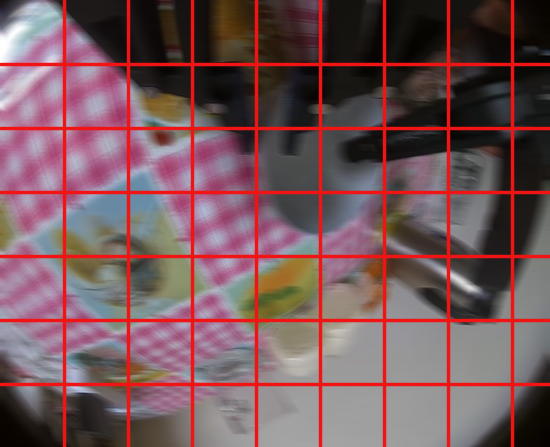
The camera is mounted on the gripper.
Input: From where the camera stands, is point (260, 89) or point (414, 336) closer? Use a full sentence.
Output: Point (260, 89) and point (414, 336) differ in depth, and the closer of them is point (260, 89).
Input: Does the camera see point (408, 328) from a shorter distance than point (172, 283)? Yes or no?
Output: No
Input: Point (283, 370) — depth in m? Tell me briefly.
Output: The depth at point (283, 370) is 0.233 meters.
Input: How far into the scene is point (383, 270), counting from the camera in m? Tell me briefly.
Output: The camera is separated from point (383, 270) by 0.304 meters.
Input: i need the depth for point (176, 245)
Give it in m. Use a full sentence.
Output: From the viewpoint of this photo, point (176, 245) is 0.145 meters away.
